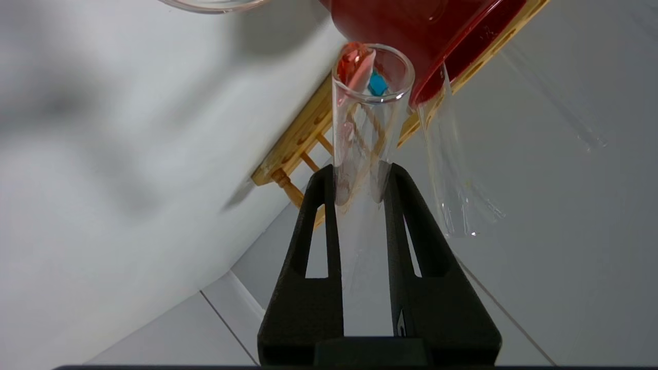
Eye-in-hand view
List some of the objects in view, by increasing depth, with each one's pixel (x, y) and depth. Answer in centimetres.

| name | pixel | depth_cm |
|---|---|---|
| red bowl | [432, 33] | 13.9 |
| wooden rack | [309, 128] | 33.4 |

